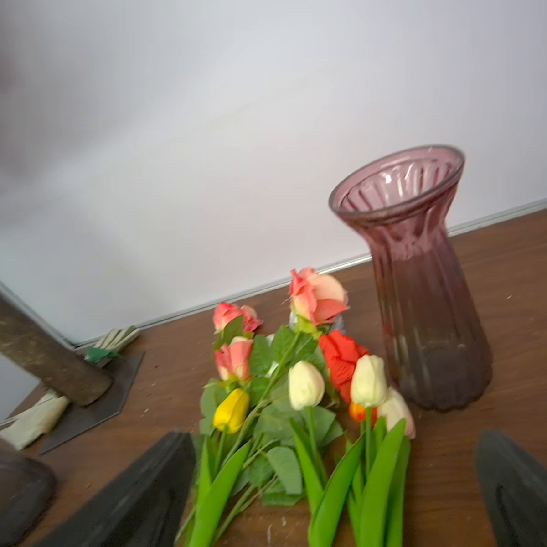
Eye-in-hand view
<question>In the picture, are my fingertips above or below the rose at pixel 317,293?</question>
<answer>Below.</answer>
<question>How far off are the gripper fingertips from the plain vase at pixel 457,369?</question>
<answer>21.4 centimetres.</answer>
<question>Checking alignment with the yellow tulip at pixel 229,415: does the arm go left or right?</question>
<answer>Left.</answer>
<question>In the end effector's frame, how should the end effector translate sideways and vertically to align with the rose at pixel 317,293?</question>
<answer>0.9 centimetres left; 9.7 centimetres down.</answer>
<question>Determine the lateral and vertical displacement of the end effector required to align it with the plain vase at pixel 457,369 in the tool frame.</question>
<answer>11.5 centimetres right; 10.3 centimetres down.</answer>
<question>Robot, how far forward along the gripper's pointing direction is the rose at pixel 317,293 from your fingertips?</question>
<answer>26.3 centimetres.</answer>
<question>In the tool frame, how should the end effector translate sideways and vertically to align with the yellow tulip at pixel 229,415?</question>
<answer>11.6 centimetres left; 22.0 centimetres down.</answer>
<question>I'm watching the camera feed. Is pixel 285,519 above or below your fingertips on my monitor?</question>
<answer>Below.</answer>
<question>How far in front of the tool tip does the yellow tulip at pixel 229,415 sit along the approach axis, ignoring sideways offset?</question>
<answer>19.9 centimetres.</answer>
